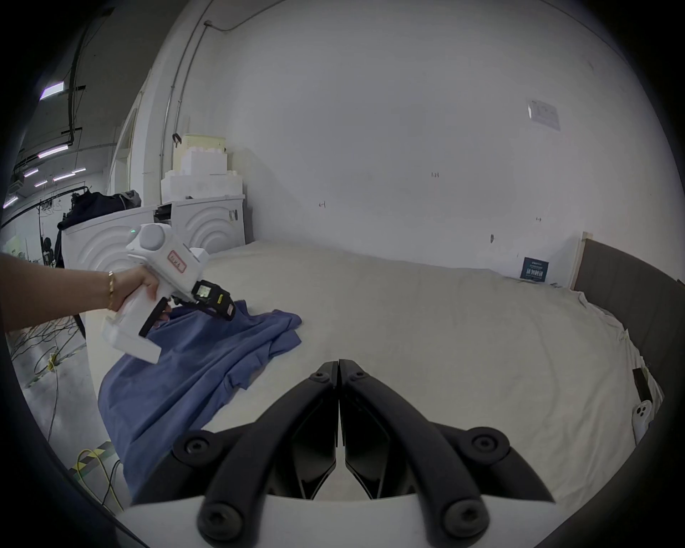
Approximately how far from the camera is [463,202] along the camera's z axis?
2.847 feet

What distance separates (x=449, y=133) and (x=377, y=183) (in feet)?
1.581

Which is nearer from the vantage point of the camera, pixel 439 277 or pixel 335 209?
pixel 439 277

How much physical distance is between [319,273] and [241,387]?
541mm

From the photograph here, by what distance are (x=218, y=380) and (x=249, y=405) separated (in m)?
0.065

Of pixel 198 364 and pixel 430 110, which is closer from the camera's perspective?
pixel 198 364

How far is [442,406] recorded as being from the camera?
9.70 inches

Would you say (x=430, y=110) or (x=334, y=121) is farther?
(x=334, y=121)

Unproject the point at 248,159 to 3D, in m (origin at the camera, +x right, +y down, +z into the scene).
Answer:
(-0.733, -0.896, 1.305)

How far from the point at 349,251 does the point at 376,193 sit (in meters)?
0.373

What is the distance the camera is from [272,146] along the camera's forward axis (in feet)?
3.912

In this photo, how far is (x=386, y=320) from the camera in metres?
0.480

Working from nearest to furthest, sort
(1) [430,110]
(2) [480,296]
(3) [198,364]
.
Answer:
(3) [198,364]
(2) [480,296]
(1) [430,110]

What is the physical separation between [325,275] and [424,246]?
0.589m

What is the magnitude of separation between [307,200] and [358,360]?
109.8 centimetres

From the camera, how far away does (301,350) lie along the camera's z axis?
1.217ft

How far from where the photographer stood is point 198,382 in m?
0.237

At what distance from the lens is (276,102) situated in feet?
3.493

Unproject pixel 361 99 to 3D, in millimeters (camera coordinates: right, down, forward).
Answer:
(109, -1003, 879)

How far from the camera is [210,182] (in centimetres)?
103.2

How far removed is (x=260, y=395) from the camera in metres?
0.265

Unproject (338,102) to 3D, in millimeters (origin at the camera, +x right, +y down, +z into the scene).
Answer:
(-25, -1034, 931)

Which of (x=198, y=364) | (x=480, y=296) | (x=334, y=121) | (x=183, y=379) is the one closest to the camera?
(x=183, y=379)
